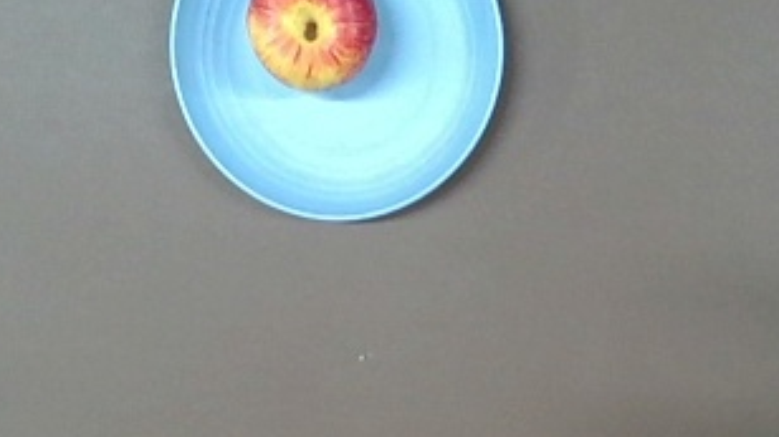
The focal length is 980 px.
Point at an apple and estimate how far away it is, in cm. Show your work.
Pixel: (312, 16)
Endpoints: (249, 22), (378, 22)
Apparent span = 378 - 249 = 129 px
Physical span ≈ 7.1 cm
Distance from the camera = focal length * physical span / apparent span = 980 * 7.1 / 129 = 53.9 cm
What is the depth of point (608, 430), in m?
0.633
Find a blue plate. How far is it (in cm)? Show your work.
Pixel: (357, 150)
Endpoints: (173, 46), (502, 46)
Apparent span = 502 - 173 = 329 px
Physical span ≈ 19.7 cm
Distance from the camera = focal length * physical span / apparent span = 980 * 19.7 / 329 = 58.7 cm
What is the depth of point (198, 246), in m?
0.629
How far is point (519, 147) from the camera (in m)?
0.604
